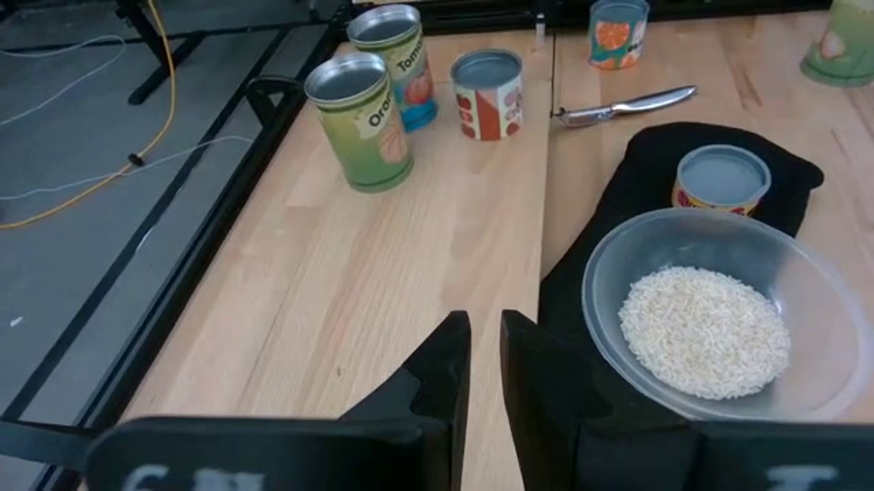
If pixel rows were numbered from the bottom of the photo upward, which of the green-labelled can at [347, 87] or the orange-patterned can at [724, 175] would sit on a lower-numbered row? The orange-patterned can.
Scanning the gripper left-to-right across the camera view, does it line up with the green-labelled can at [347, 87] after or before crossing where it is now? Before.
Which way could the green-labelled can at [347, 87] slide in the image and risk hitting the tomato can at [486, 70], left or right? Right.
